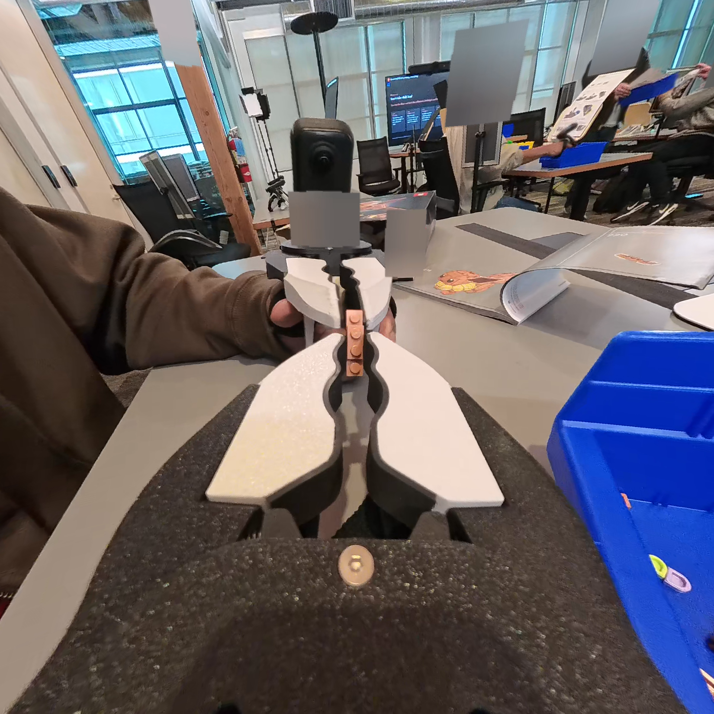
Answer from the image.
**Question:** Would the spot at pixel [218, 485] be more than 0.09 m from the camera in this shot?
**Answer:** No

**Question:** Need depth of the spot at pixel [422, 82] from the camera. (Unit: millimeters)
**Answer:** 4701 mm

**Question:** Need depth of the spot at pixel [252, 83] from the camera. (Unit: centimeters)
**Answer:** 493.7 cm

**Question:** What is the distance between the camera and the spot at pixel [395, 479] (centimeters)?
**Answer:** 6.9 cm

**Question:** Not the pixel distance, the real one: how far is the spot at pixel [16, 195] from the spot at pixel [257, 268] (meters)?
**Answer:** 2.772 m

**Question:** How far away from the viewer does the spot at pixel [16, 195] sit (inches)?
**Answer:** 82.2 in

